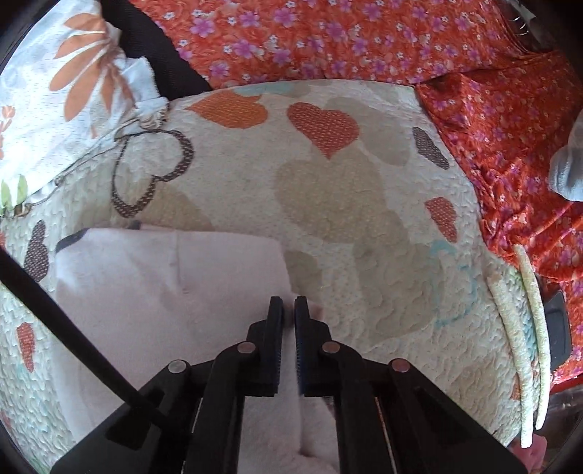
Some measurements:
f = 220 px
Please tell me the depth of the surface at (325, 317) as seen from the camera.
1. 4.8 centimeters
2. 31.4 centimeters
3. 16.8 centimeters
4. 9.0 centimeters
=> 3. 16.8 centimeters
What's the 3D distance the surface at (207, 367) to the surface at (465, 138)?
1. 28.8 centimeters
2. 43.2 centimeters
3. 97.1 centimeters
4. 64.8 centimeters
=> 2. 43.2 centimeters
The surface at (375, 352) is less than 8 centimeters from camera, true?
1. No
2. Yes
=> 1. No
